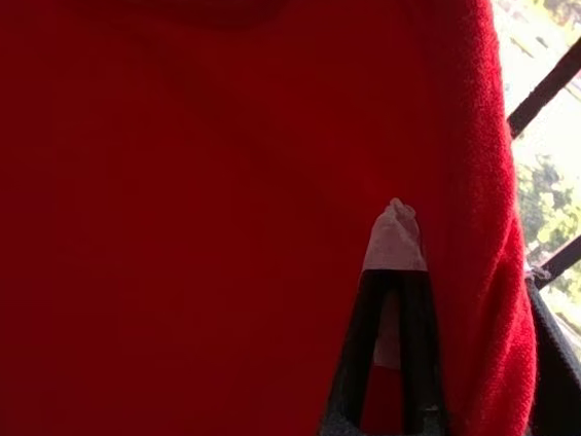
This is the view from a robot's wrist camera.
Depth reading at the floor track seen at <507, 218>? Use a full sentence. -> No floor track in view, so I can't say.
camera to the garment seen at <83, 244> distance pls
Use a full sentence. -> The estimated depth of the garment seen at <83, 244> from the camera is 0.173 meters.
